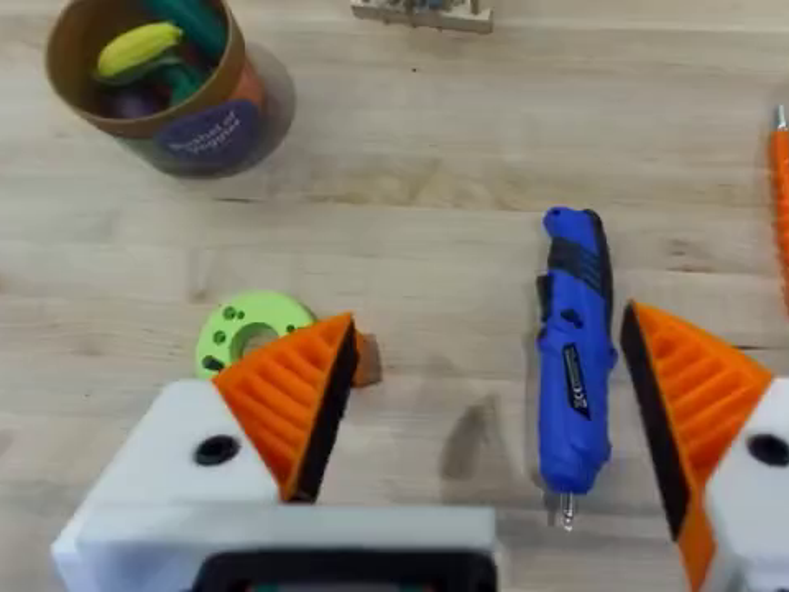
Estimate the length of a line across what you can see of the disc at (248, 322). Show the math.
Physical span ≈ 7.9 cm
Endpoints: (196, 350), (293, 299)
Apparent span = sqrt((293 - 196)^2 + (350 - 299)^2) = 110 px
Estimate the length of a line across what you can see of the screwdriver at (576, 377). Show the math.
Physical span ≈ 20.0 cm
Endpoints: (576, 209), (576, 494)
Apparent span = 494 - 209 = 285 px
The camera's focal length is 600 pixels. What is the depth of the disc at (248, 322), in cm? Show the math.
Distance from the camera = focal length * physical span / apparent span = 600 * 7.9 / 110 = 43.1 cm
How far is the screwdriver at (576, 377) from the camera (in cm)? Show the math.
Distance from the camera = focal length * physical span / apparent span = 600 * 20.0 / 285 = 42.1 cm
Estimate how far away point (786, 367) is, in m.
0.44
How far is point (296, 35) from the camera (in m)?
0.55
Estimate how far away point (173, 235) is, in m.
0.49
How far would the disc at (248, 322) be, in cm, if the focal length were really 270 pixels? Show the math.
Distance from the camera = focal length * physical span / apparent span = 270 * 7.9 / 110 = 19.4 cm
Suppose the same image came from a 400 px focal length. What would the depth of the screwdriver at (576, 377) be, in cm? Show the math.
Distance from the camera = focal length * physical span / apparent span = 400 * 20.0 / 285 = 28.1 cm
